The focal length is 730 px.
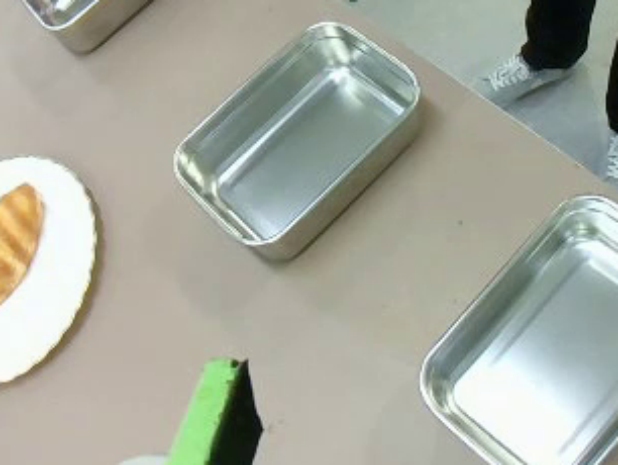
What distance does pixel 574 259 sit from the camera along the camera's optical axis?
1.649ft

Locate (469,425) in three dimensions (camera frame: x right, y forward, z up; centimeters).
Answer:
(10.7, 48.2, -13.4)

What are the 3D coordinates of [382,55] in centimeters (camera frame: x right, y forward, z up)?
(5.7, 56.5, 14.0)

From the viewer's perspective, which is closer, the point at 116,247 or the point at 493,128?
the point at 493,128

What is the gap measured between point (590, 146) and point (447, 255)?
1108 millimetres

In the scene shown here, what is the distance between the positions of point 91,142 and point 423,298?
0.359 m

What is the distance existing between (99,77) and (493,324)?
468mm

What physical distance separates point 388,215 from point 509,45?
4.170ft

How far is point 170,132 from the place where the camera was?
0.664 metres

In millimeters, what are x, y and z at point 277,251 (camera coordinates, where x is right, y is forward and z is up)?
(-24, 550, -15)

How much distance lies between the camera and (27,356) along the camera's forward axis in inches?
23.47

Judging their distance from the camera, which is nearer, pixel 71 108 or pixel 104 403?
pixel 104 403

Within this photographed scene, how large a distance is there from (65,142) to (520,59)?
1161 millimetres

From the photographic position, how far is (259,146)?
626 millimetres

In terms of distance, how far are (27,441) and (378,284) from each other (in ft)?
1.086

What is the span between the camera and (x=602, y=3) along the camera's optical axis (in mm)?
1646

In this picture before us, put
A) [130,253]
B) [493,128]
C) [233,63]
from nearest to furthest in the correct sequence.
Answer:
[493,128], [130,253], [233,63]

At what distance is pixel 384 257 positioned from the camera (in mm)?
557

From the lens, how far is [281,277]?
57.6cm

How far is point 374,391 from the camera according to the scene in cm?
51.9

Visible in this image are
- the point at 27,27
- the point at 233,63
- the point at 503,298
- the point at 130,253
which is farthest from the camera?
the point at 27,27

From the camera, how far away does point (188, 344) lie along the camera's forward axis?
576 mm

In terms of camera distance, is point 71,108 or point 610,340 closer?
point 610,340
